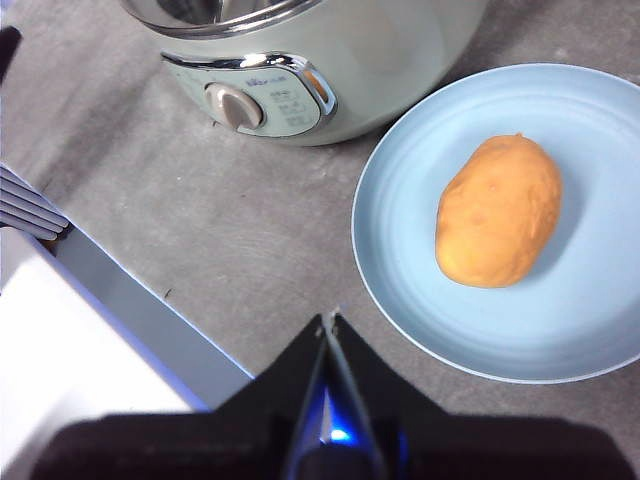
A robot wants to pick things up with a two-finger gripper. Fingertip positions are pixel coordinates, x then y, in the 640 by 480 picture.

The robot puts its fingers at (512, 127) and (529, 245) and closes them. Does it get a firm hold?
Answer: No

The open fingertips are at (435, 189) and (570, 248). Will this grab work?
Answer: Yes

